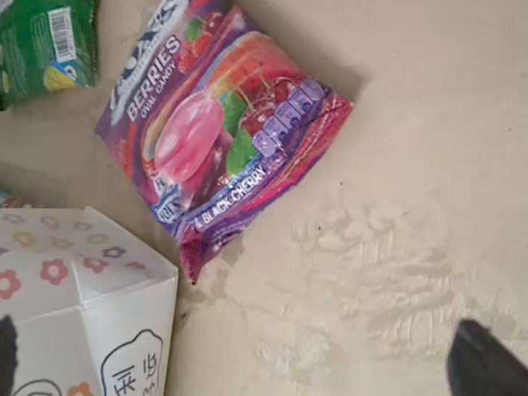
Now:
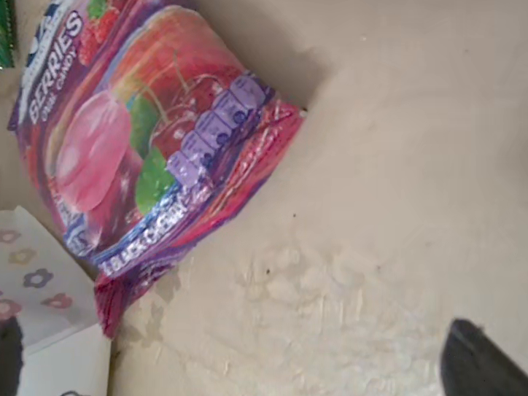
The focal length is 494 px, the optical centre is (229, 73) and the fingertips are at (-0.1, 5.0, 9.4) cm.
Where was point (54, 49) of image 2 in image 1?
[154, 64]
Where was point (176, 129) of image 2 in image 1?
[260, 115]
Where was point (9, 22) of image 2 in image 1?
[94, 50]
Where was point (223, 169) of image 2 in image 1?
[294, 143]
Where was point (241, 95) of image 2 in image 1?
[308, 91]
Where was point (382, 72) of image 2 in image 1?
[406, 78]
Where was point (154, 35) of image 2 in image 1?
[241, 51]
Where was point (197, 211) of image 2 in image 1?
[272, 175]
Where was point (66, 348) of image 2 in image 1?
[144, 295]
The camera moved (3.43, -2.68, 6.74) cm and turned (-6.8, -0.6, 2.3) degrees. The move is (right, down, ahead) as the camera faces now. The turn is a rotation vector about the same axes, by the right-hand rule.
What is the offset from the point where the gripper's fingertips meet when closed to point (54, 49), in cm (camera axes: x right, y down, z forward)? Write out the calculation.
Match in image 1: (154, 64)
Lens distortion: small
Without the rotation = (154, 64) rotated by (6.8, 0.6, -2.3) degrees = (157, 8)
Disparity in x = 157 − 54 = 103 px
Pixels from centre = 157 − 229 = -72 px
Depth = (focal length × move right − pixels from centre × move ahead) ÷ disparity = (494 × 3.43 − (-72) × 6.74) ÷ 103 = (1694.42 − (-485.28)) ÷ 103 = 2179.7 ÷ 103 = 21.2 cm
Right of the camera = (x − centre x) × depth ÷ focal length = (54 − 229) × 21.2 ÷ 494 = -7.5 cm
Down from the camera = (y − centre y) × depth ÷ focal length = (49 − 73) × 21.2 ÷ 494 = -1.0 cm
From the fingertips = (right, down, depth) − fingertips = (-7.5, -1.0, 21.2) − (-0.1, 5.0, 9.4) = (-7.4, -6.0, 11.8) cm
If I closed now, would that point be between the fingertips? no
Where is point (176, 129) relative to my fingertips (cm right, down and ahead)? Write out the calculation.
Match in image 1: (260, 115)
Lens distortion: small
Without the rotation = (260, 115) rotated by (6.8, 0.6, -2.3) degrees = (266, 55)
Disparity in x = 266 − 176 = 90 px
Pixels from centre = 266 − 229 = 37 px
Depth = (focal length × move right − pixels from centre × move ahead) ÷ disparity = (494 × 3.43 − 37 × 6.74) ÷ 90 = (1694.42 − 249.38) ÷ 90 = 1445.04 ÷ 90 = 16.1 cm
Right of the camera = (x − centre x) × depth ÷ focal length = (176 − 229) × 16.1 ÷ 494 = -1.7 cm
Down from the camera = (y − centre y) × depth ÷ focal length = (129 − 73) × 16.1 ÷ 494 = 1.8 cm
From the fingertips = (right, down, depth) − fingertips = (-1.7, 1.8, 16.1) − (-0.1, 5.0, 9.4) = (-1.6, -3.2, 6.7) cm
If I closed now, would that point be between the fingertips? no
